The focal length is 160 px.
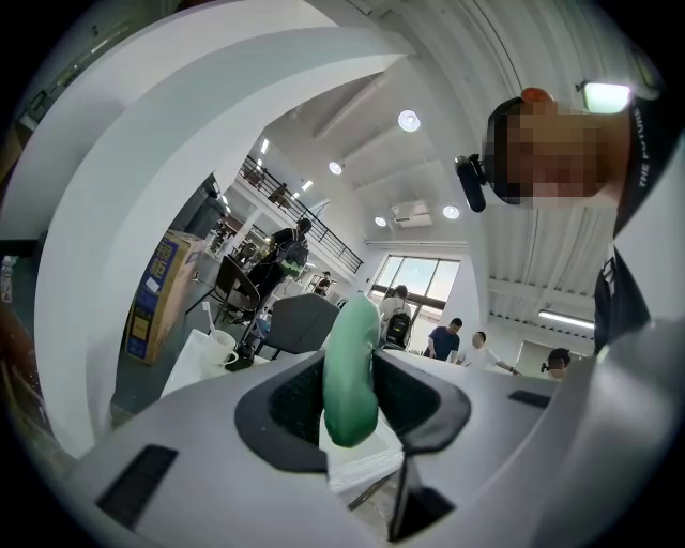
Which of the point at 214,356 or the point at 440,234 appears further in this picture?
the point at 440,234

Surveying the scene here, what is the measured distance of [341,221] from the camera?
270.30 inches

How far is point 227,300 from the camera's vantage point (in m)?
1.135

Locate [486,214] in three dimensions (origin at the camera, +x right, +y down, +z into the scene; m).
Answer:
(1.692, -0.704, 1.501)

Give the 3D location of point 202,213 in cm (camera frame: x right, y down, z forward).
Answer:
(-124.2, -52.8, 110.7)

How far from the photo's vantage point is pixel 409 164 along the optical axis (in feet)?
14.208

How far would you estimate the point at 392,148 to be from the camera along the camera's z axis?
415.8cm

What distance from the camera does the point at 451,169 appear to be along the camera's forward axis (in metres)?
1.185

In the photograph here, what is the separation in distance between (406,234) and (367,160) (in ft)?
11.040

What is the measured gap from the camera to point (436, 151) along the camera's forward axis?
110.9 cm

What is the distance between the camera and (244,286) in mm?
1184

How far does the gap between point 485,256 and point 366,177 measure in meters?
5.134

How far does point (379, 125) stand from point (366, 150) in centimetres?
89.9

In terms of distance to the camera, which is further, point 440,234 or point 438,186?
point 440,234

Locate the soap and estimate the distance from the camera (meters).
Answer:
(350, 369), 0.083 meters

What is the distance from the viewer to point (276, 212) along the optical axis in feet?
17.094

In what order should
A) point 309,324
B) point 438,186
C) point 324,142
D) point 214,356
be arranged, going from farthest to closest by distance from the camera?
point 324,142
point 438,186
point 309,324
point 214,356

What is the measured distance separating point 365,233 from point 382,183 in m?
2.702
